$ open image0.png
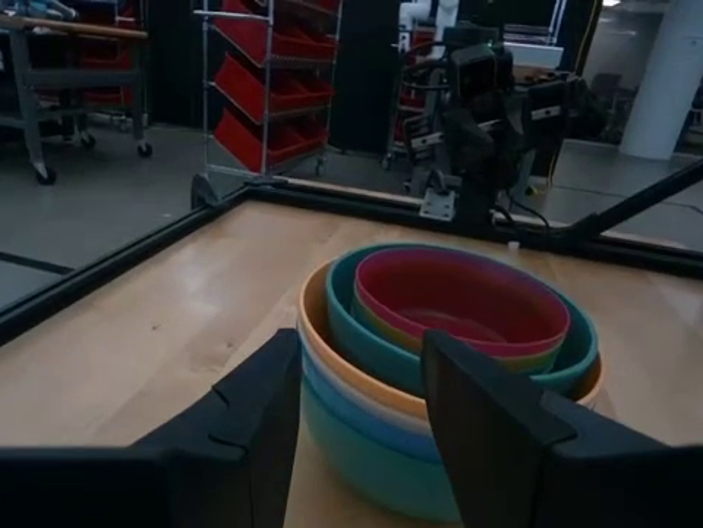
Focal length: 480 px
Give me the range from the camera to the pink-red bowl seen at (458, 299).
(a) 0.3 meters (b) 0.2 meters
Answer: (a)
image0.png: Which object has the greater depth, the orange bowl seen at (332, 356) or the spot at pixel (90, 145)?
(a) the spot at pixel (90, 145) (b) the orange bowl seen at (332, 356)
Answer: (a)
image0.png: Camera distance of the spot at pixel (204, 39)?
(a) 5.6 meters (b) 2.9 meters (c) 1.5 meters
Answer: (b)
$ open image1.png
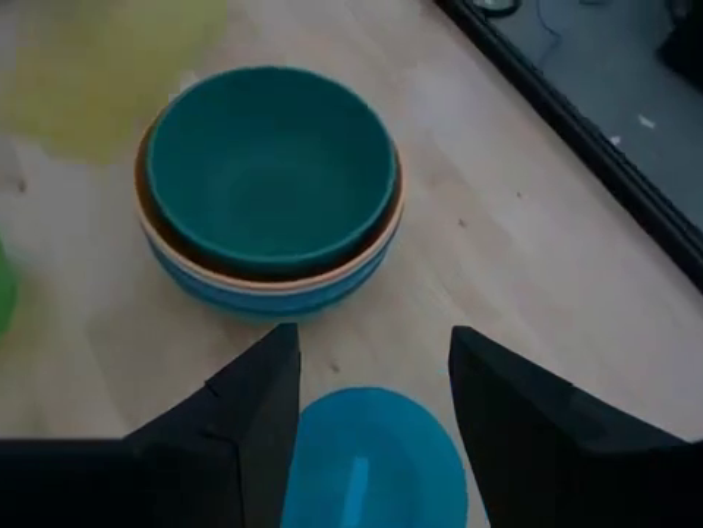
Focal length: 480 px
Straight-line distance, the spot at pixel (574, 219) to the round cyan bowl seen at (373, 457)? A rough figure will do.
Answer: 0.3 meters.
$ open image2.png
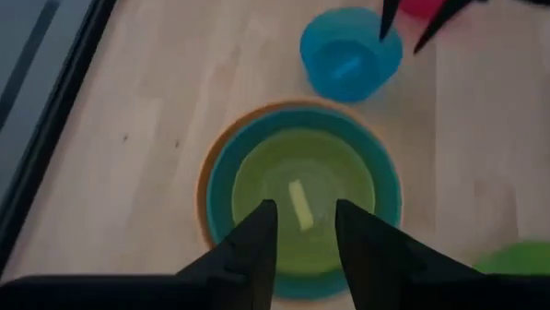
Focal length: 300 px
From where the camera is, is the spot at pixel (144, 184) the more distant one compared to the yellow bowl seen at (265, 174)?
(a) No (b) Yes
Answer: (b)
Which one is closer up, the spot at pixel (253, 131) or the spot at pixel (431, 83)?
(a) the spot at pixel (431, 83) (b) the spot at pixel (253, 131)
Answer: (b)
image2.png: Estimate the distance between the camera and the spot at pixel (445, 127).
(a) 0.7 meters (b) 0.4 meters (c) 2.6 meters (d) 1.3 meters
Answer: (b)
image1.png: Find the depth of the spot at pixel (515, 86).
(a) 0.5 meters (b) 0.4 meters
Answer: (a)
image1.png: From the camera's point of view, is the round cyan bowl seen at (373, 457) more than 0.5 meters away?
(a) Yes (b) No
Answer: (b)
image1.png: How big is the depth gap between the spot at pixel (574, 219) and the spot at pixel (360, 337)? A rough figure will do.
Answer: 0.1 meters.
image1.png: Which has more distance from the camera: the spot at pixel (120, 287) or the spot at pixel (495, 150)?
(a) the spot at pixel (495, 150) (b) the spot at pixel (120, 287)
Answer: (a)
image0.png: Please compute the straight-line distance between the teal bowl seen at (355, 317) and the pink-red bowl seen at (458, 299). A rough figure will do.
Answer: 0.1 meters.
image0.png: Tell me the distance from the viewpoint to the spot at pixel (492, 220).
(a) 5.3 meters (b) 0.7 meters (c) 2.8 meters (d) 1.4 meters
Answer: (b)
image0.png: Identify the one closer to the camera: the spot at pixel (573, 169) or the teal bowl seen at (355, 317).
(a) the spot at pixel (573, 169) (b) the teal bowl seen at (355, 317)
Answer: (b)
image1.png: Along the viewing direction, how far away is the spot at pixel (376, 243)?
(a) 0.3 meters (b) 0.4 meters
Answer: (a)
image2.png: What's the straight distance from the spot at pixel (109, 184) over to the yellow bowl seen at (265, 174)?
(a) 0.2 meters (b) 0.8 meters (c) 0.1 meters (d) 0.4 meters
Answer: (a)
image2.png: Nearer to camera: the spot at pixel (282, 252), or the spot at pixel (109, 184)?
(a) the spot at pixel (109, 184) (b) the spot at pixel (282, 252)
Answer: (b)
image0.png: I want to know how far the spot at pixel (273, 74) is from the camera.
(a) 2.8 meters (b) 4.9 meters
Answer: (a)
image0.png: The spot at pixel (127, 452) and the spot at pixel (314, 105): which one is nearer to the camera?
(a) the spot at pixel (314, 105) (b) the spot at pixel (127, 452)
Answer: (b)
